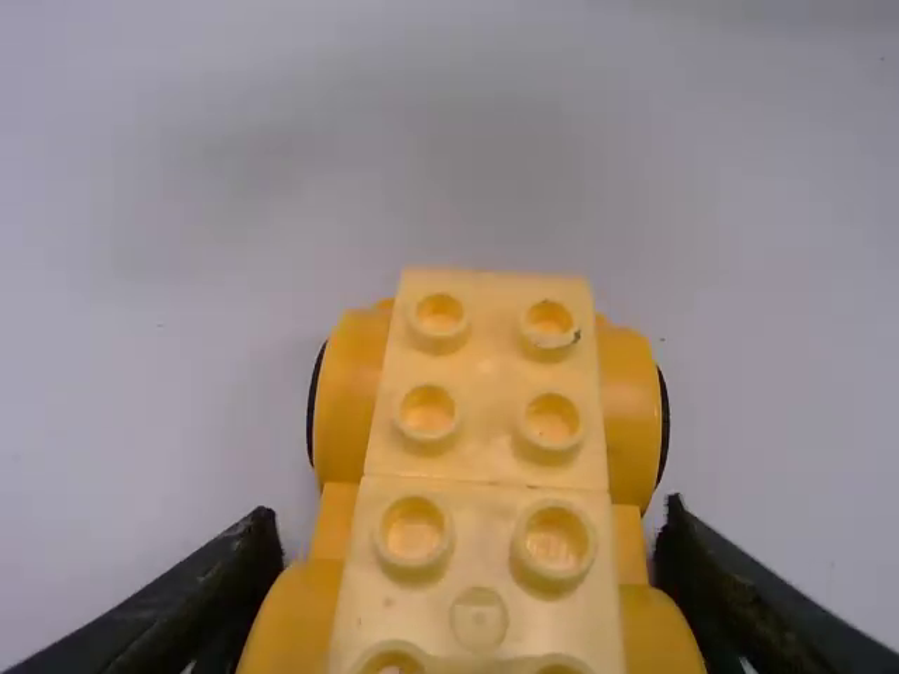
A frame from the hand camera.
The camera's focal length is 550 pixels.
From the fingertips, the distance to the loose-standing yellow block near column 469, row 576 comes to 4 centimeters.
